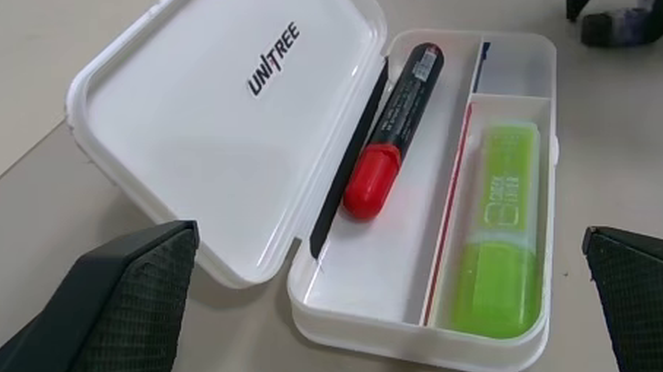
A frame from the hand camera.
With a dark bar growing down from the image's top, would the highlighter at 495,304 stay uncovered longer than the red marker at 381,158?
=> Yes.
If the image were rotated 180 degrees in its own plane, which side of the red marker at 381,158 would the highlighter at 495,304 be on, left or right?
=> Left.
Reading the scene left to right like a line of text, which comes first, the red marker at 381,158 or the highlighter at 495,304?
=> The red marker.
